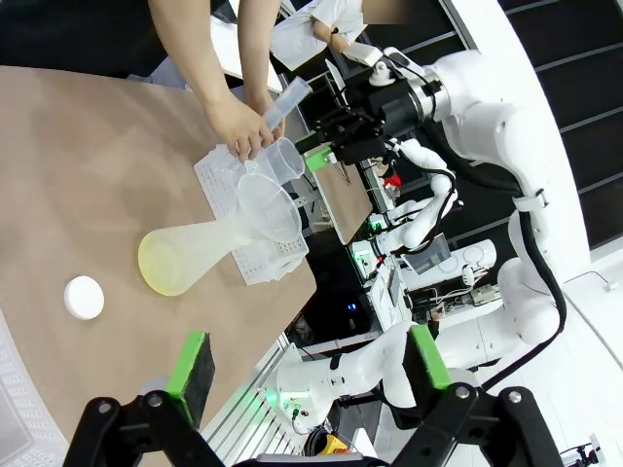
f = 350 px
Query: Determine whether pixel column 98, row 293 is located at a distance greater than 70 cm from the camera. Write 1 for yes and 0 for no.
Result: 0
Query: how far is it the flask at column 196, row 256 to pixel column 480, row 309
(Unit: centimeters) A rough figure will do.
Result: ~470 cm
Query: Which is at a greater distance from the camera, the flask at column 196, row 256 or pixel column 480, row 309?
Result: pixel column 480, row 309
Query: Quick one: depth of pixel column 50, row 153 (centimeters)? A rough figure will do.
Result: ~37 cm
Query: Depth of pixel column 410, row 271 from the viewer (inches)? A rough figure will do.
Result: ~120 in
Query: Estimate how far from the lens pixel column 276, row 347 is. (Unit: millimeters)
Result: ~969 mm
